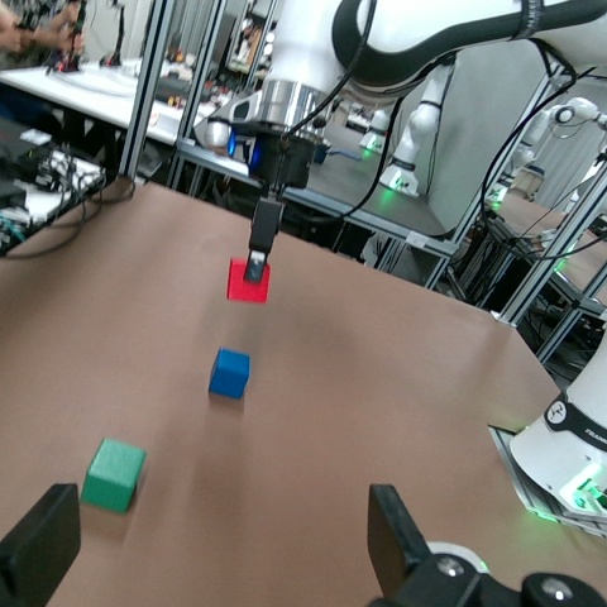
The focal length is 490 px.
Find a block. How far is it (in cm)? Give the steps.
Pixel: (114, 471)
Edges: (102, 507), (123, 442)
Span in the image = √((123 - 102)² + (507 - 442)²) = 68 px
Physical span ≈ 6.8 cm
Depth = focal length · physical span / span in the image = 490 · 6.8 / 68 = 49.0 cm
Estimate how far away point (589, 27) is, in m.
0.546
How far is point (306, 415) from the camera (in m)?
0.764
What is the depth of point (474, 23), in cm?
52.3
